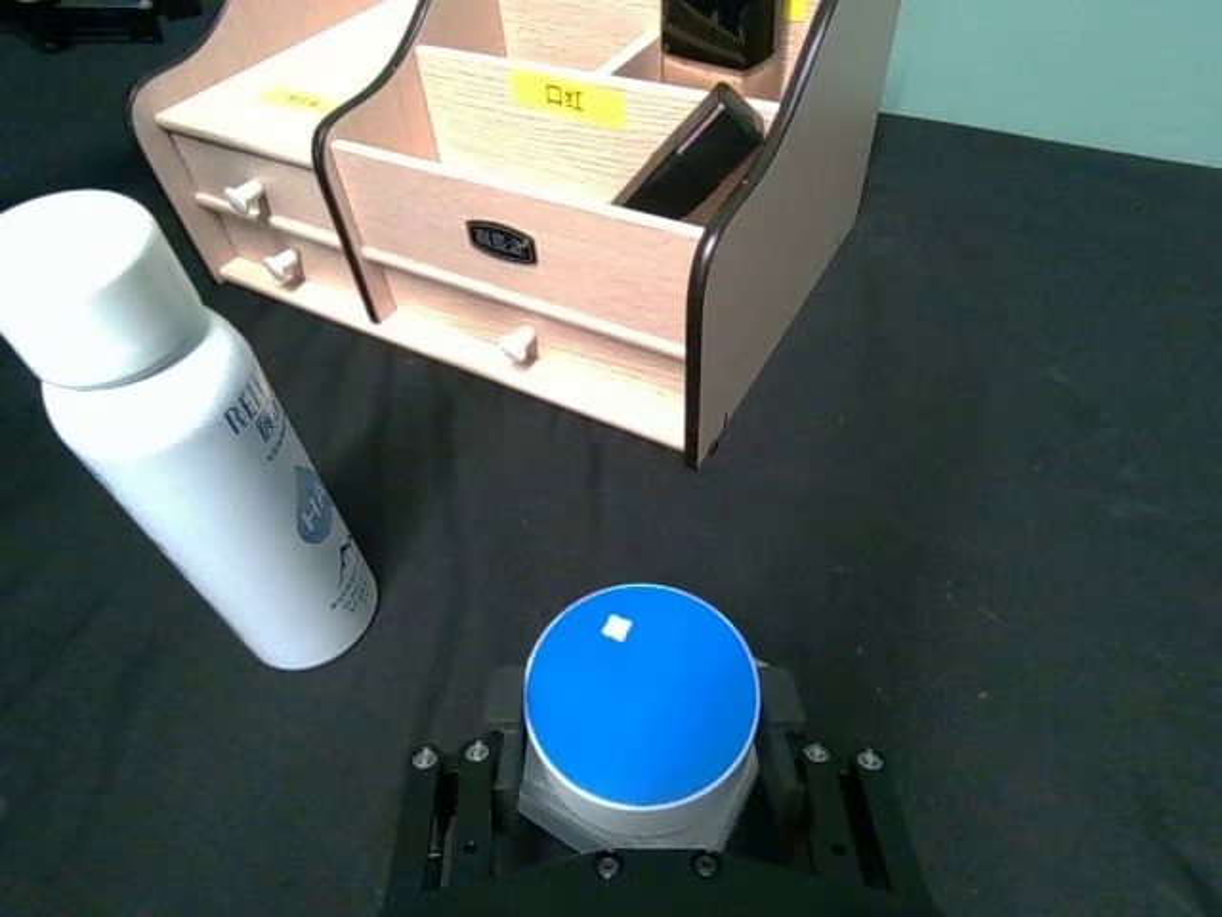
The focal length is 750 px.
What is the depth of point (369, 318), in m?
0.351
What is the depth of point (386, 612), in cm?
25.3
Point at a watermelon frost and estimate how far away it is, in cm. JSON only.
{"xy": [640, 698], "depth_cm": 14.3}
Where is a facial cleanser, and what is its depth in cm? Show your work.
Pixel: (210, 459)
Endpoints: (103, 484), (261, 366)
Apparent span = sqrt((261 - 103)^2 + (484 - 366)^2) = 197 px
Actual span: about 4.3 cm
Distance from the camera = focal length * actual span / apparent span = 750 * 4.3 / 197 = 16.4 cm
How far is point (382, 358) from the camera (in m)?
0.340
